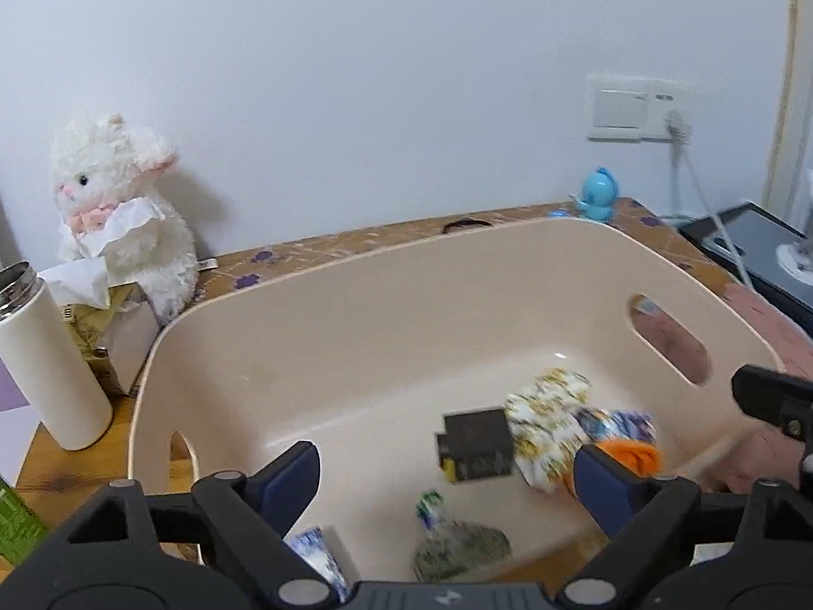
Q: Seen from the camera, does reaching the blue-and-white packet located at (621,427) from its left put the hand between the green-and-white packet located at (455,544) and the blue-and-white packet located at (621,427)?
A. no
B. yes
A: B
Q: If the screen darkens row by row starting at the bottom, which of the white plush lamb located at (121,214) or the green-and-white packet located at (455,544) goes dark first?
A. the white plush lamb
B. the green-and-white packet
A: B
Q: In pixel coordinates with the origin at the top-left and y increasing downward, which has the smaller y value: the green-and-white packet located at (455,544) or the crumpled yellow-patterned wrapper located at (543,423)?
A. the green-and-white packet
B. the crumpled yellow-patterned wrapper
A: B
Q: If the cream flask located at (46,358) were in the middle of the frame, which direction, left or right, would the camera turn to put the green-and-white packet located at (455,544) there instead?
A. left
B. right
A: B
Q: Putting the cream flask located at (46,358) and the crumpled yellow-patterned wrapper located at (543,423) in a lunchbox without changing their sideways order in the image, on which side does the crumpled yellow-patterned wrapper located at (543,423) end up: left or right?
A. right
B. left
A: A
